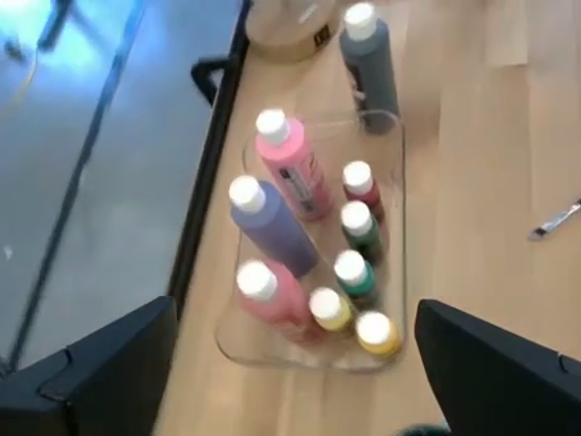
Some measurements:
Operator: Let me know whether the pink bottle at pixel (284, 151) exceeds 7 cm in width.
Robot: No.
